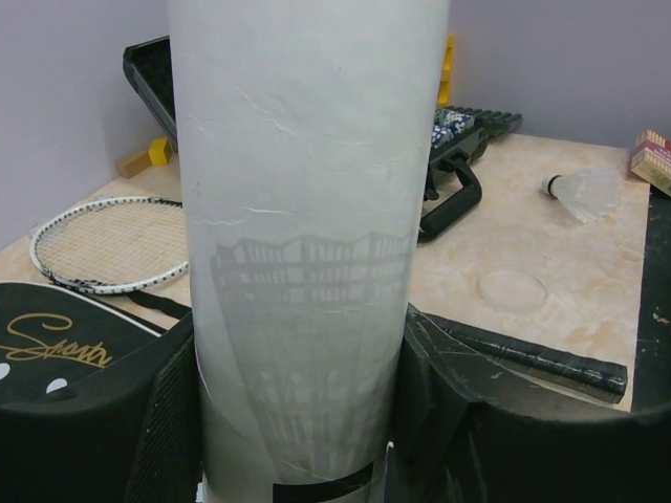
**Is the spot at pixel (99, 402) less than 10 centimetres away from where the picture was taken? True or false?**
true

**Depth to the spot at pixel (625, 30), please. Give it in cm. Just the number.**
63.8

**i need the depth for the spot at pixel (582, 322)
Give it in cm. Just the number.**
42.3

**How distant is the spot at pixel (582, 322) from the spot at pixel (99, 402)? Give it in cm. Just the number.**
44.3

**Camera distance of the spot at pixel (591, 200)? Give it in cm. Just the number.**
53.3

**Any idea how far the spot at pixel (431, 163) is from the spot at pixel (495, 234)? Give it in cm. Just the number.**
11.5

